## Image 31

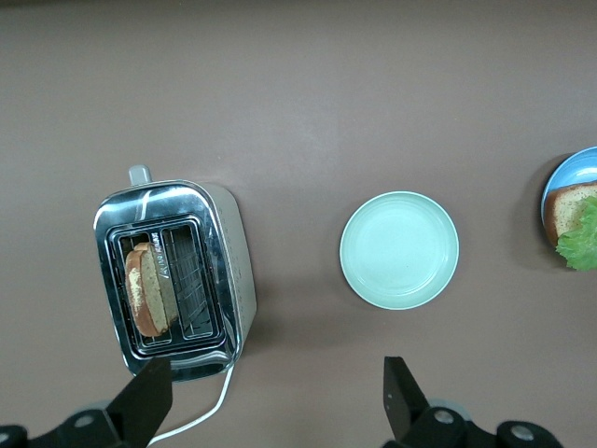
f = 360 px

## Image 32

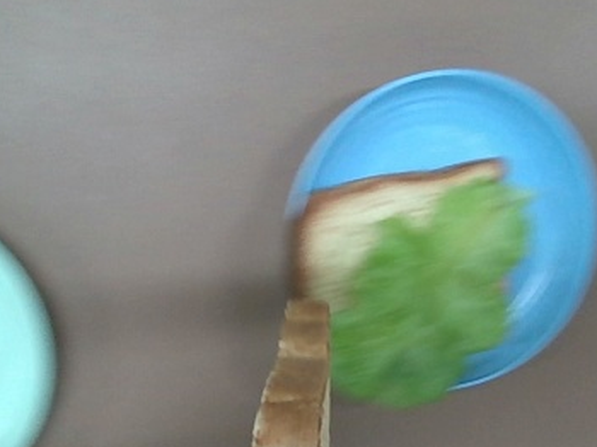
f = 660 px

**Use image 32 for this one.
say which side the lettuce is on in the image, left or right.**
Right

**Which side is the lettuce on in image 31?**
Right

